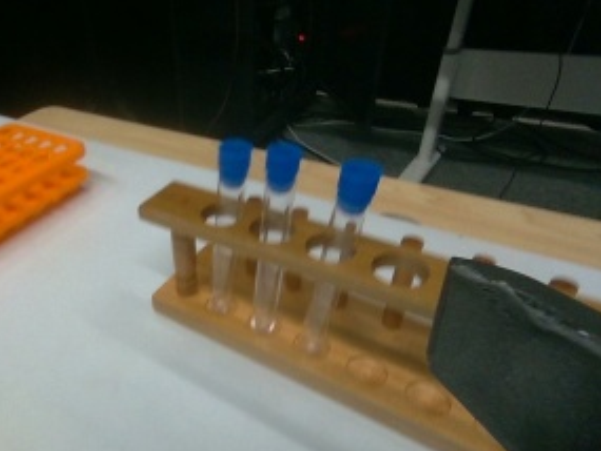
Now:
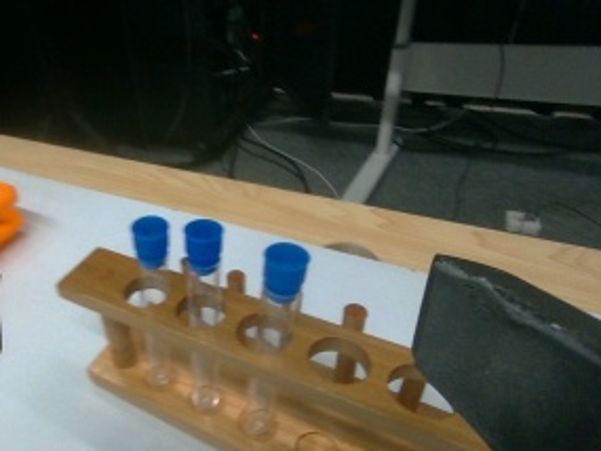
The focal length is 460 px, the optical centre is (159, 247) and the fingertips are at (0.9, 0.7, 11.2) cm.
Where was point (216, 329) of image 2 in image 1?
[285, 245]
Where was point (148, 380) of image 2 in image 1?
[209, 307]
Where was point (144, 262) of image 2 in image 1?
[225, 180]
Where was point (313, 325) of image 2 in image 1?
[375, 245]
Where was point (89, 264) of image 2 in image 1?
[167, 192]
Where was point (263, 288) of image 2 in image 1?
[336, 201]
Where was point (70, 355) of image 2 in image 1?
[133, 289]
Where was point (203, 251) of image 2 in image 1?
[282, 170]
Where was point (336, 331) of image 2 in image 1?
[396, 249]
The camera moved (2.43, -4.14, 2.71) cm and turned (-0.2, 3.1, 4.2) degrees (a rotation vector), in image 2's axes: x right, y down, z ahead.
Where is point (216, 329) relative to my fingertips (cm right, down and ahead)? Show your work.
In image 1: (285, 245)
Lens distortion: small
Corrected for the turn = (285, 245) rotated by (0.2, -3.1, -4.2) degrees = (258, 235)
Disparity in y = 235 − 329 = -94 px
Pixels from centre = 235 − 247 = -12 px
Depth = (focal length × move down − pixels from centre × move ahead) ÷ disparity = (460 × (-4.14) − (-12) × 2.71) ÷ (-94) = (-1904.4 − (-32.52)) ÷ (-94) = -1871.88 ÷ (-94) = 19.9 cm
Right of the camera = (x − centre x) × depth ÷ focal length = (216 − 159) × 19.9 ÷ 460 = 2.5 cm
Down from the camera = (y − centre y) × depth ÷ focal length = (329 − 247) × 19.9 ÷ 460 = 3.5 cm
Offset = (right, down, depth) − fingertips = (2.5, 3.5, 19.9) − (0.9, 0.7, 11.2) = (1.6, 2.8, 8.7) cm
If I closed now, would that point be between the fingertips? no
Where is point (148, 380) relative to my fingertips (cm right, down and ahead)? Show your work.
In image 1: (209, 307)
Lens distortion: small
Corrected for the turn = (209, 307) rotated by (0.2, -3.1, -4.2) degrees = (188, 302)
Disparity in y = 302 − 380 = -78 px
Pixels from centre = 302 − 247 = 55 px
Depth = (focal length × move down − pixels from centre × move ahead) ÷ disparity = (460 × (-4.14) − 55 × 2.71) ÷ (-78) = (-1904.4 − 149.05) ÷ (-78) = -2053.45 ÷ (-78) = 26.3 cm
Right of the camera = (x − centre x) × depth ÷ focal length = (148 − 159) × 26.3 ÷ 460 = -0.6 cm
Down from the camera = (y − centre y) × depth ÷ focal length = (380 − 247) × 26.3 ÷ 460 = 7.6 cm
Offset = (right, down, depth) − fingertips = (-0.6, 7.6, 26.3) − (0.9, 0.7, 11.2) = (-1.5, 6.9, 15.1) cm
If I closed now, would that point be between the fingertips? no
